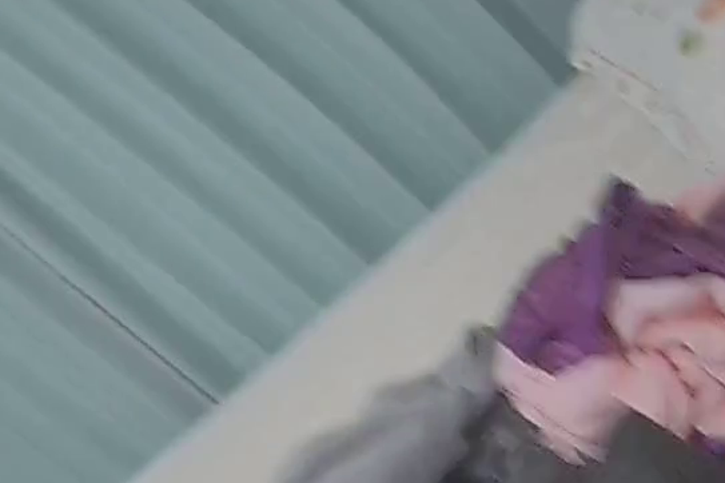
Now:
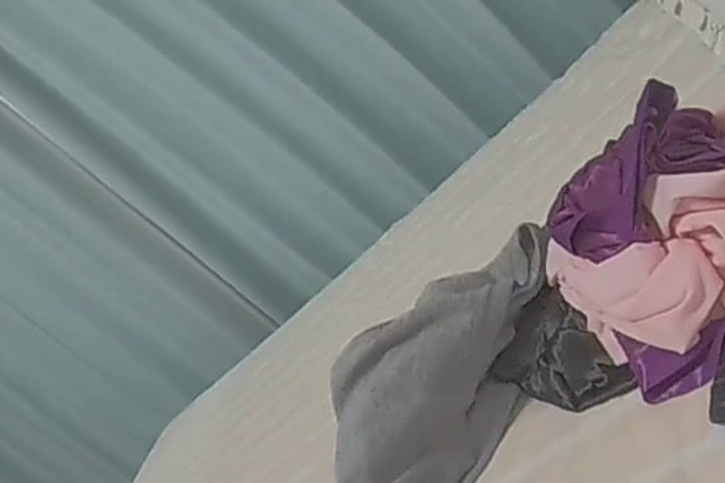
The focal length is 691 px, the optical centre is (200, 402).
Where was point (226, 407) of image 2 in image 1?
out of view
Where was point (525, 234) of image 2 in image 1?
[474, 335]
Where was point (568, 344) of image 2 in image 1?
[523, 459]
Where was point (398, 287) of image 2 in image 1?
[341, 384]
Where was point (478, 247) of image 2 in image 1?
[425, 345]
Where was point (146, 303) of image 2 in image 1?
[81, 376]
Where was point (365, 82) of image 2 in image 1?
[303, 155]
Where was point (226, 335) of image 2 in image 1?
[163, 412]
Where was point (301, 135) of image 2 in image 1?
[238, 208]
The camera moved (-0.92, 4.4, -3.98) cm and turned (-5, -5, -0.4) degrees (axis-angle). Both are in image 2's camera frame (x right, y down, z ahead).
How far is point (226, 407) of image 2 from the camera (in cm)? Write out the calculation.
Same point in image 1: out of view, so can't triangulate
Depth by eye ≈ 147.8 cm
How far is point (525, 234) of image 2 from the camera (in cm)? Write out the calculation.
Same point in image 1: (474, 335)
Lens distortion: too large to triangulate
Depth by eye ≈ 51.3 cm
